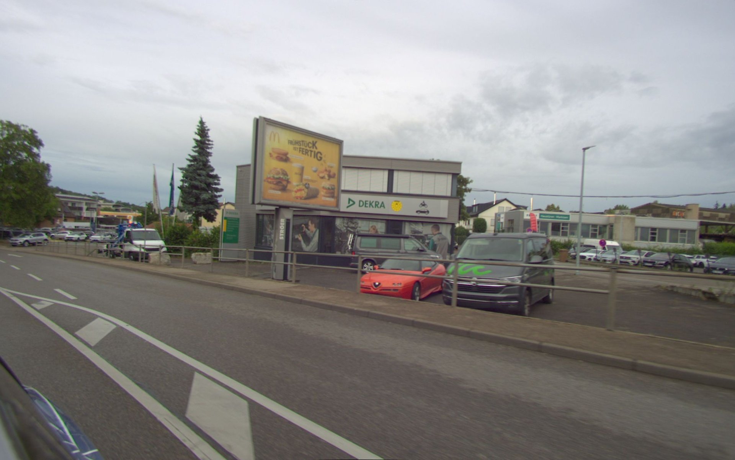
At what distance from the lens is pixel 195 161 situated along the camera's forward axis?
34013mm

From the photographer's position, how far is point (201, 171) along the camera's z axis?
34.1 m

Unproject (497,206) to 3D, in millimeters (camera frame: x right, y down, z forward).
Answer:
(27809, -4443, 78238)

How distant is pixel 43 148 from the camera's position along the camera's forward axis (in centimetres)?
5364

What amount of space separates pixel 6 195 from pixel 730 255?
93756 millimetres

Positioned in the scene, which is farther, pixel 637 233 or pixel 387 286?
pixel 637 233

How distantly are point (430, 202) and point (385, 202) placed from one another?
2.58 metres

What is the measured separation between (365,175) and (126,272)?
12.8 m

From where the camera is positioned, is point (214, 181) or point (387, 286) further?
point (214, 181)

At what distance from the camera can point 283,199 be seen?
1333cm

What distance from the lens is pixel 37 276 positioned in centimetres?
1423

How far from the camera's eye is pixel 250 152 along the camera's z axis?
12.7m

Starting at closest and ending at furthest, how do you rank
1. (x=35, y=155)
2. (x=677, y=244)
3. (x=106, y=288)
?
(x=106, y=288) → (x=35, y=155) → (x=677, y=244)

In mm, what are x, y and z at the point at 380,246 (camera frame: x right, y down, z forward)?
(941, 867, 18955)

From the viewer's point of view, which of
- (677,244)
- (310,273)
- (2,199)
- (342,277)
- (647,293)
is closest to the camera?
(647,293)

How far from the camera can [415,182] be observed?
22.3 meters

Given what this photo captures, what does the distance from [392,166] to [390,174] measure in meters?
0.48

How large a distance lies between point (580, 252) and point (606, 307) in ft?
30.0

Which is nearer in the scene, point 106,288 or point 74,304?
point 74,304

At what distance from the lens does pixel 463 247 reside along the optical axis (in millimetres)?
9845

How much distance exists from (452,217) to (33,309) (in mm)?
18995

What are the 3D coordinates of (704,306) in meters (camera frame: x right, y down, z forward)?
(9.27, 2.03, 10.34)

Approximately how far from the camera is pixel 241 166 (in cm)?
2864
